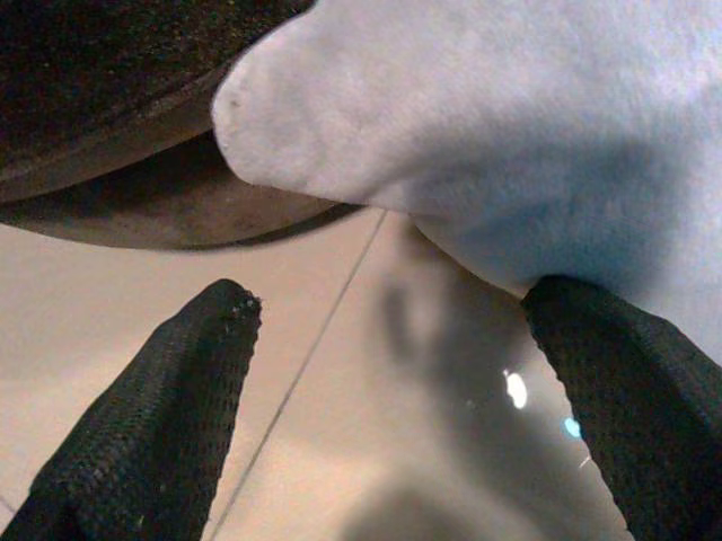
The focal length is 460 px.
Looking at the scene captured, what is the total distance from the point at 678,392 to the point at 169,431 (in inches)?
2.89

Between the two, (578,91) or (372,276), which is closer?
(578,91)

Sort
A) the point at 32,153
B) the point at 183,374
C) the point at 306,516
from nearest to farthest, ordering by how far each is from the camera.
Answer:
the point at 183,374 < the point at 32,153 < the point at 306,516

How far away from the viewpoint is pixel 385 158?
0.08 m

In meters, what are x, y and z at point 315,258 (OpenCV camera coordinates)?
(-0.040, -0.009, 0.378)

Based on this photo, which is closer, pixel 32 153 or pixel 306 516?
pixel 32 153

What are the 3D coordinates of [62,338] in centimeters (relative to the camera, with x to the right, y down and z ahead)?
(-28.0, 6.5, 41.9)

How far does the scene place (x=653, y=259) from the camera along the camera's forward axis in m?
0.09

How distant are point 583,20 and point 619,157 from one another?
23 mm

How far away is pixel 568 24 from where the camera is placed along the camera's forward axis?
0.07 metres

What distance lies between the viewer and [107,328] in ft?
1.34

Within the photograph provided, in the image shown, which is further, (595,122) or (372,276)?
(372,276)

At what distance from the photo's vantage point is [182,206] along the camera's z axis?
0.859ft

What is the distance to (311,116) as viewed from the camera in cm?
8.1

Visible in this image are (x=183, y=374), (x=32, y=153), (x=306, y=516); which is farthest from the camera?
(x=306, y=516)

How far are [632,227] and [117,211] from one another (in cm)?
24.6

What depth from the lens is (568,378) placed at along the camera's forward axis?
0.306 feet

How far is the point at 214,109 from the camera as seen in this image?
0.09 m

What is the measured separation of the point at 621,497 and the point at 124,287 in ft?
1.39

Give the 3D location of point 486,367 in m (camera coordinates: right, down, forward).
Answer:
(0.088, 0.071, 0.322)

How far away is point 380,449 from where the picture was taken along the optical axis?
33.5 centimetres

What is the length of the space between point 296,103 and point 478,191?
0.04 m

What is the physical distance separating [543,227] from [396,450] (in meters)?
0.28
